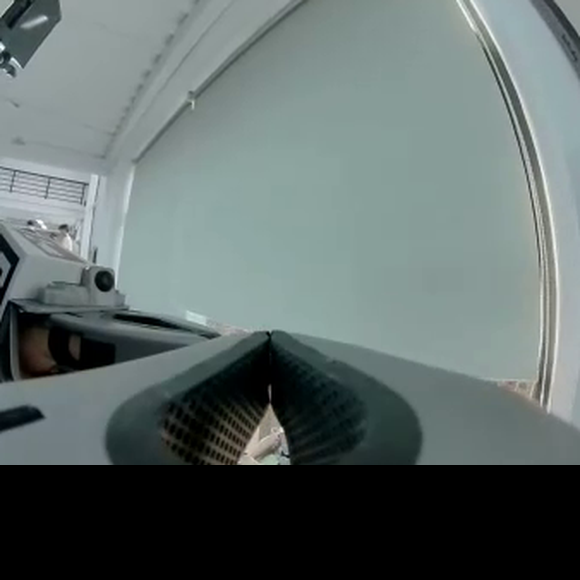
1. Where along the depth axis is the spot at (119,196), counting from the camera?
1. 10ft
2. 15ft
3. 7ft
1
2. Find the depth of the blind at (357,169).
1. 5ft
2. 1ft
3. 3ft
3
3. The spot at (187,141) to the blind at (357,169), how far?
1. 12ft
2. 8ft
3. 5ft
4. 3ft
3
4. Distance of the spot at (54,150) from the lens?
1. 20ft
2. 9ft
2
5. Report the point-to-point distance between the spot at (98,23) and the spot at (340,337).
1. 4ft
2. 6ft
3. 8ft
3
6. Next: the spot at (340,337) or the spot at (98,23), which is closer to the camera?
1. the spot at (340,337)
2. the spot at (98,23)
1
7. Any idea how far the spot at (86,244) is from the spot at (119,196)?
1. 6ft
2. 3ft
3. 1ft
1
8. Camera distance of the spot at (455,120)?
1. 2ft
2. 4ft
1
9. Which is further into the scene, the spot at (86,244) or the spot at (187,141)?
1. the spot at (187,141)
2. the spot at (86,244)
2
